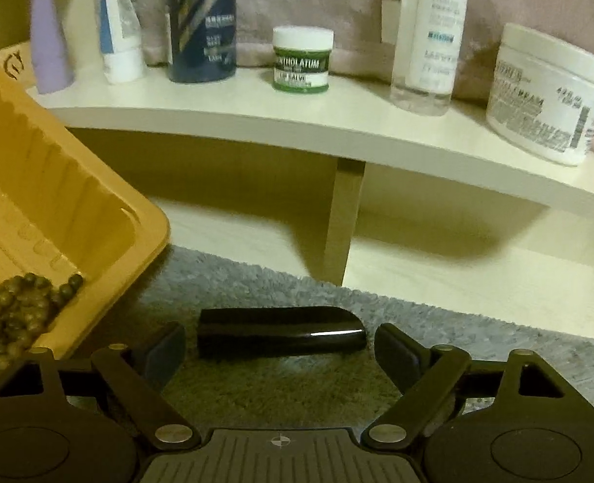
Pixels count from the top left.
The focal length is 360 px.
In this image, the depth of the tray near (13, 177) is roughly 6.6 inches.
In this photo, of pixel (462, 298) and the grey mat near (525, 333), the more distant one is pixel (462, 298).
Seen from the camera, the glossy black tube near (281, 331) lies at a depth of 6.3 inches.
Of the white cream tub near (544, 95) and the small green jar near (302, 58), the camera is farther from the small green jar.
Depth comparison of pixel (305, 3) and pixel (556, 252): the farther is pixel (556, 252).
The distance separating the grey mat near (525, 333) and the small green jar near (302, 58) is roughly 7.6 inches.
